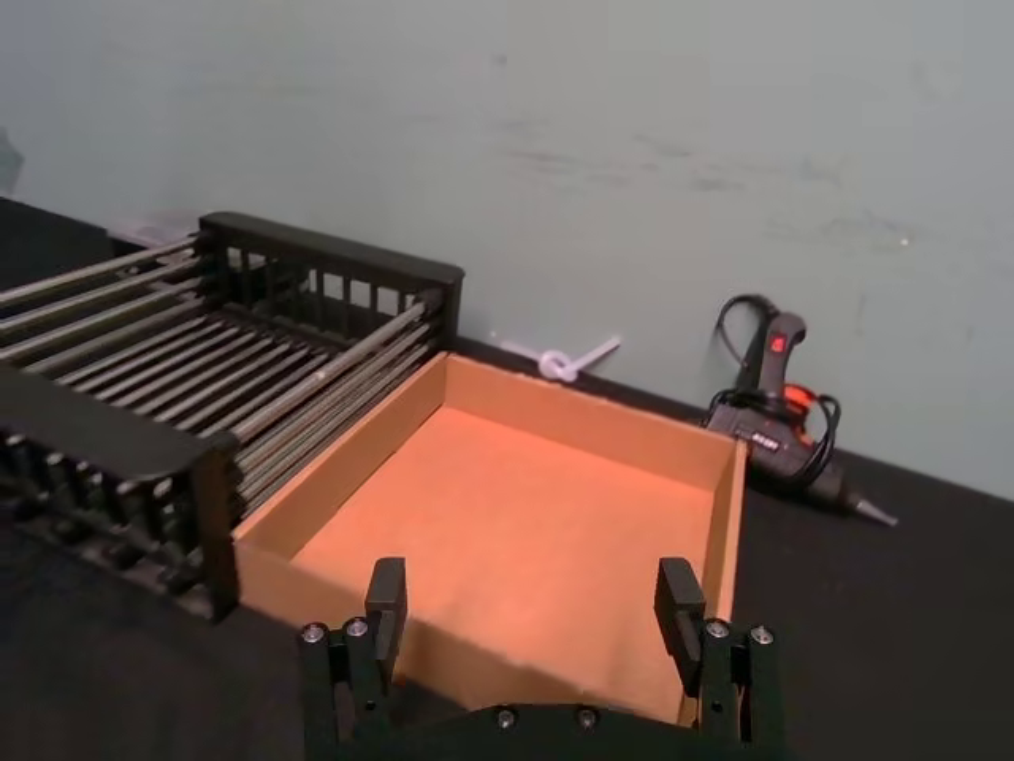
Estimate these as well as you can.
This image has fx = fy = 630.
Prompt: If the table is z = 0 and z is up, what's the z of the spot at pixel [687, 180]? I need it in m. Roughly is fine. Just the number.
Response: 0.16

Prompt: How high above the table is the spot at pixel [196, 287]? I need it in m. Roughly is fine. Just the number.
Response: 0.04

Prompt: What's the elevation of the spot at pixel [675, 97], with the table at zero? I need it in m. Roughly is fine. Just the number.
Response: 0.21

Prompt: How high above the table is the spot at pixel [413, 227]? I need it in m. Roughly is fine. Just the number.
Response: 0.08

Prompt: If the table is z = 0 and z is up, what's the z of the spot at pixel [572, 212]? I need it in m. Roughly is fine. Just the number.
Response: 0.12

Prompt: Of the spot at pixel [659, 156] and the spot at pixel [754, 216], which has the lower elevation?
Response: spot at pixel [754, 216]

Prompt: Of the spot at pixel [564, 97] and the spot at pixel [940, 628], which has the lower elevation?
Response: spot at pixel [940, 628]

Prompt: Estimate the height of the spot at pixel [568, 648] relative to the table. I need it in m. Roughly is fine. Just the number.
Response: 0.00

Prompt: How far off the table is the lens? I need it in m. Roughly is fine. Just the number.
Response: 0.23

